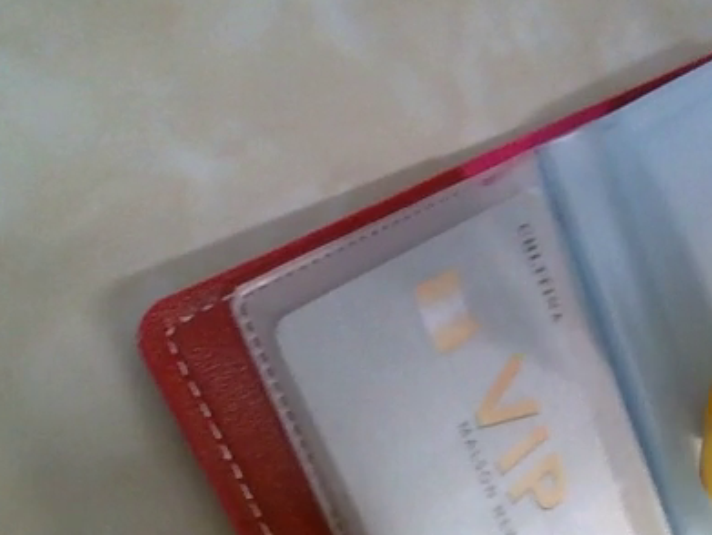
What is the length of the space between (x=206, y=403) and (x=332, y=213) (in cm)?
3.4

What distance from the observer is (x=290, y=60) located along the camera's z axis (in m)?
0.110

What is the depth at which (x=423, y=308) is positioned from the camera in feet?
0.347

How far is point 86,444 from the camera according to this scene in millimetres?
89

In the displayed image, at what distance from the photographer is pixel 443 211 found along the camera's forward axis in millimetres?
114

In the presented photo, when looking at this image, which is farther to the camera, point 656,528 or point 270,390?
point 656,528

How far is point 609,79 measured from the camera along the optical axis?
0.481ft

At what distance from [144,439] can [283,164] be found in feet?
0.140

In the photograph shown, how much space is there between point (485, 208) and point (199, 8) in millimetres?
51

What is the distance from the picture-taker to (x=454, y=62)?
4.95 inches

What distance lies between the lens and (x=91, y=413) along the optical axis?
3.51 inches

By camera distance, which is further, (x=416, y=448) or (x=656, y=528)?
(x=656, y=528)

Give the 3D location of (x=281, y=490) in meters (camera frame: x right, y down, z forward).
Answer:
(-0.010, 0.030, 0.094)

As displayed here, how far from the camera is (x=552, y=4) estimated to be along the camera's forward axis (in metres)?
0.140

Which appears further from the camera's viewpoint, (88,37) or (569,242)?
(569,242)

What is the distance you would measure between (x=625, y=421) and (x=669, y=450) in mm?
12

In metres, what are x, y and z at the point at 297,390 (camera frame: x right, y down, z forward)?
(-0.008, 0.016, 0.095)

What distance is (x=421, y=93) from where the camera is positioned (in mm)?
121

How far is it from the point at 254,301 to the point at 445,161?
4.5cm

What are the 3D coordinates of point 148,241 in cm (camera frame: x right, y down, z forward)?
(-2.6, -0.3, 9.6)

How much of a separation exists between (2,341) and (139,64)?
39 millimetres
